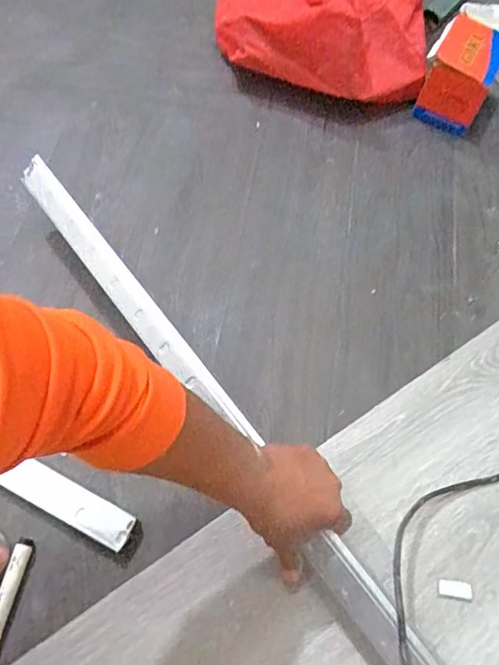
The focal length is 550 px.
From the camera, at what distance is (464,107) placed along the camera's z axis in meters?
0.820

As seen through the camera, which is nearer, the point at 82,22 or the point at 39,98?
the point at 39,98

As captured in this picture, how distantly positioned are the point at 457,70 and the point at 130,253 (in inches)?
21.13

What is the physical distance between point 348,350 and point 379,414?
0.290 feet

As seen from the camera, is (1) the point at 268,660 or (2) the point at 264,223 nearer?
(1) the point at 268,660

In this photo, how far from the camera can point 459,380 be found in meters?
0.705

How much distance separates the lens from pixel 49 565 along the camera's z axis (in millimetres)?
589

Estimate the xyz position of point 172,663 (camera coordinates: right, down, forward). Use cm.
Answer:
(-7.6, 32.7, 56.3)

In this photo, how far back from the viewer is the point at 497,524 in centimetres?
63.6

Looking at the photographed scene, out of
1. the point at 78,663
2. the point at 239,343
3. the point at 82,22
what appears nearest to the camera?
the point at 78,663

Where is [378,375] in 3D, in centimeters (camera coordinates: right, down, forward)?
(16.1, 5.2, 70.1)

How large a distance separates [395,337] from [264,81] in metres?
0.465

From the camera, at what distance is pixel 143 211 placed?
0.780m

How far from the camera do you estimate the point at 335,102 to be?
85.7 cm

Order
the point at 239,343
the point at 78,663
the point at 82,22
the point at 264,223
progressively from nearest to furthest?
the point at 78,663
the point at 239,343
the point at 264,223
the point at 82,22

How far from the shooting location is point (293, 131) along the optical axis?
0.843 meters

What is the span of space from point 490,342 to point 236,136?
18.61 inches

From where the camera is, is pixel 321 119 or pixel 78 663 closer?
pixel 78 663

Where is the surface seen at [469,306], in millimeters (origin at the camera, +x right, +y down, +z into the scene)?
(297, -36, 749)

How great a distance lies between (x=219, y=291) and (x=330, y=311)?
14.9 centimetres

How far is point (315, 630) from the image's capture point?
0.578m

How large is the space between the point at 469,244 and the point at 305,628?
1.747ft

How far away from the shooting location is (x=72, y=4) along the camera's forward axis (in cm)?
96.9
